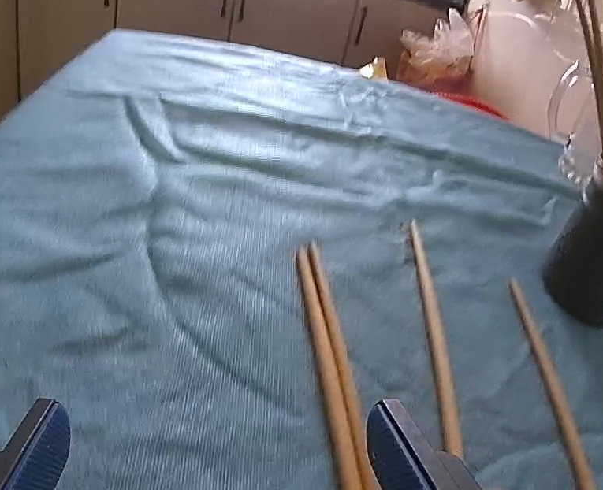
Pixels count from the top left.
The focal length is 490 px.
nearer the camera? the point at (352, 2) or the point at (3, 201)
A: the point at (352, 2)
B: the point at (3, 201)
B
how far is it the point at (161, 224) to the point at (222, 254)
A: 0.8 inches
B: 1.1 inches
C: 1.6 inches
C
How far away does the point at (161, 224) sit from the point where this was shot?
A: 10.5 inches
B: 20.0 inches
A
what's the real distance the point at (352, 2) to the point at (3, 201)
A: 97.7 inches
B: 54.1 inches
B
